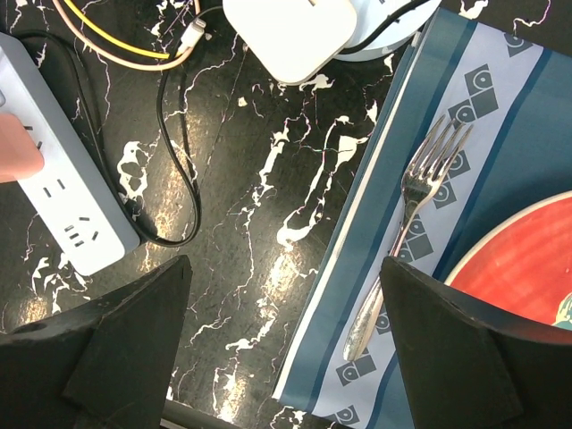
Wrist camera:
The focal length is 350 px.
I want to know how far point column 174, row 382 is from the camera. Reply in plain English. 30.0 centimeters or so.
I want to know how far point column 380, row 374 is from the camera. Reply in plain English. 27.8 centimeters or so.
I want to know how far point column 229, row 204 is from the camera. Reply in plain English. 26.2 centimeters or so.
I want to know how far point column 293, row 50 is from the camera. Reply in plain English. 19.1 centimeters or so.
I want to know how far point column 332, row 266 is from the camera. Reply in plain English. 26.2 centimeters or so.
